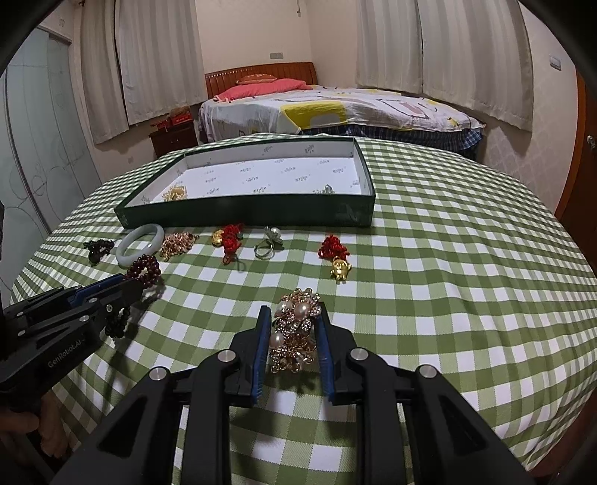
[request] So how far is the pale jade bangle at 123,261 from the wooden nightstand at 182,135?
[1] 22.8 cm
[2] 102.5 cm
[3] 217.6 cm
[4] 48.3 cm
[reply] 3
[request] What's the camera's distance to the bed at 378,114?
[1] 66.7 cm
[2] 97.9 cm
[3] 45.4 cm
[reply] 1
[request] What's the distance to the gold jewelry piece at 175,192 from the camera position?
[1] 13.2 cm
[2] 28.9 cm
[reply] 2
